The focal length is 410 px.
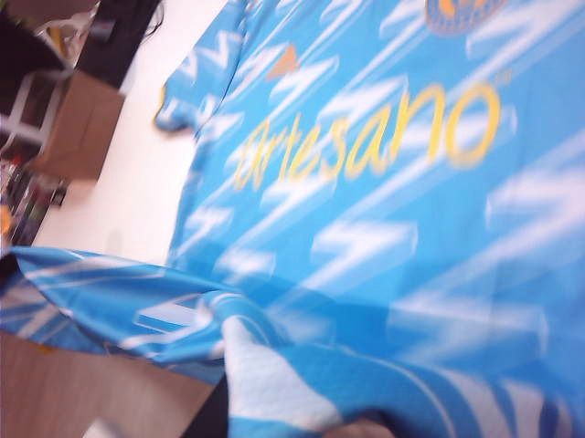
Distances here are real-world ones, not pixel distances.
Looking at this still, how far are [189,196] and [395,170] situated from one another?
279mm

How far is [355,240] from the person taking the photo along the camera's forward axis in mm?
306

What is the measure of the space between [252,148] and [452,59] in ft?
0.71

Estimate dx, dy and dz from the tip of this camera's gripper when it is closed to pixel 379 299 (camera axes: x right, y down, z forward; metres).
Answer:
(0.063, 0.017, 0.179)

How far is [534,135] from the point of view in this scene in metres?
0.24

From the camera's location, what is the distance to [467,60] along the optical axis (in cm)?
28.9

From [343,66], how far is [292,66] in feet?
0.25

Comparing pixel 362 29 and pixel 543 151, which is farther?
pixel 362 29

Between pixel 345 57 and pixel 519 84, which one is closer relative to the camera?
pixel 519 84

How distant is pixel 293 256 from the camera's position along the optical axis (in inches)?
13.45

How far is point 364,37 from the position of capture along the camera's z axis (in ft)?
1.21

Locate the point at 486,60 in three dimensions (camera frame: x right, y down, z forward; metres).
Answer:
(0.126, -0.105, 0.279)

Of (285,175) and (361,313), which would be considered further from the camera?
(285,175)

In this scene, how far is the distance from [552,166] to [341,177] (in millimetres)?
149

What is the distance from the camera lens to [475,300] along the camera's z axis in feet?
0.77

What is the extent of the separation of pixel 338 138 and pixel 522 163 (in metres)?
0.15

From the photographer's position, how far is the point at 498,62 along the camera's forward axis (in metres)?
0.27

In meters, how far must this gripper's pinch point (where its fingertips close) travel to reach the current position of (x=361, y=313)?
0.19

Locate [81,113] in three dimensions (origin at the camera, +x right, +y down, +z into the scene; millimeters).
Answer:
(-400, -193, 774)

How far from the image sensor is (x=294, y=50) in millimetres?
436

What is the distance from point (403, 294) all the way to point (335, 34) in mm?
262

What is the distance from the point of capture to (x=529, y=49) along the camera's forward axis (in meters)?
0.26

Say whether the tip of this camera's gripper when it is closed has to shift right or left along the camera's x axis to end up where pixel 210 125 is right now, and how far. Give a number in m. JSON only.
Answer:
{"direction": "left", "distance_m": 0.099}

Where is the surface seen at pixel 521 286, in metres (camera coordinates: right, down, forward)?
(0.119, 0.037, 0.223)
